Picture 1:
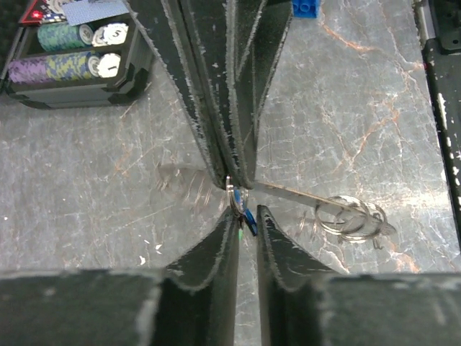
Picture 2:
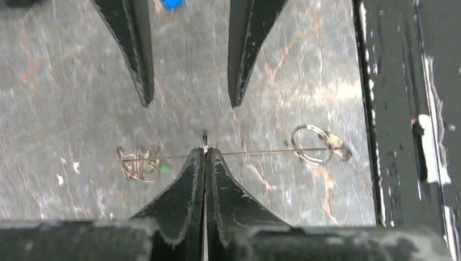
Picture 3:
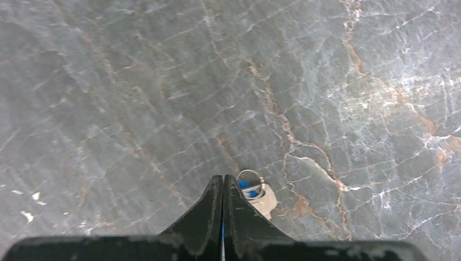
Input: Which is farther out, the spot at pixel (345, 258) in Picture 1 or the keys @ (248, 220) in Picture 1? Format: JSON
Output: {"value": "spot at pixel (345, 258) in Picture 1"}
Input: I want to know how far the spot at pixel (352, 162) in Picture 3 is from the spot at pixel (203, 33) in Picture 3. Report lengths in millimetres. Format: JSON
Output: {"value_mm": 107}
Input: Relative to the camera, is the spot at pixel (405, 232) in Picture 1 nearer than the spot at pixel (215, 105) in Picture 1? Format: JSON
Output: {"value": false}
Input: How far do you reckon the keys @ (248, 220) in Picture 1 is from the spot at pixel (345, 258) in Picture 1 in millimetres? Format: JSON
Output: {"value_mm": 236}
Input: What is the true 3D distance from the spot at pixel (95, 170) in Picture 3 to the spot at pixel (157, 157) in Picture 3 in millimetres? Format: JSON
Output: {"value_mm": 50}
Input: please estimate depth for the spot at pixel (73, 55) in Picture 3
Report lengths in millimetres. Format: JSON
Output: {"value_mm": 177}
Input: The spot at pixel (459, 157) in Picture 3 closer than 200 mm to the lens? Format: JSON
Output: {"value": true}
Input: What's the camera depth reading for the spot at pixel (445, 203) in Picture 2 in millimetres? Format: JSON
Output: {"value_mm": 372}
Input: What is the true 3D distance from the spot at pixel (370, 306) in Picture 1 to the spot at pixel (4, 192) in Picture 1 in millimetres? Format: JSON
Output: {"value_mm": 570}
